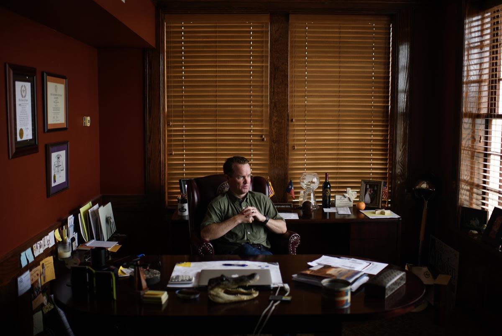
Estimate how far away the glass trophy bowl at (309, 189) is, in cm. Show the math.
Edges: (312, 172), (312, 208)
Physical span ≈ 31.9 cm
Span in the image = 208 − 172 = 36 px
Focal length ≈ 490 px
Depth = focal length × physical span / span in the image = 490 × 31.9 / 36 = 434.2 cm
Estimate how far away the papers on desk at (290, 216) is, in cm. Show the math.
Edges: (279, 215), (298, 215)
Physical span ≈ 15.2 cm
Span in the image = 298 − 279 = 19 px
Depth = focal length × physical span / span in the image = 490 × 15.2 / 19 = 392.0 cm
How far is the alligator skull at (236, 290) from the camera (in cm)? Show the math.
Edges: (207, 294), (258, 291)
Physical span ≈ 23.0 cm
Span in the image = √((258 − 207)² + (294 − 291)²) = 51 px
Depth = focal length × physical span / span in the image = 490 × 23.0 / 51 = 221.0 cm
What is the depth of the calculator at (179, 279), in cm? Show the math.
Edges: (169, 279), (193, 279)
Physical span ≈ 11.7 cm
Span in the image = 193 − 169 = 24 px
Depth = focal length × physical span / span in the image = 490 × 11.7 / 24 = 238.9 cm
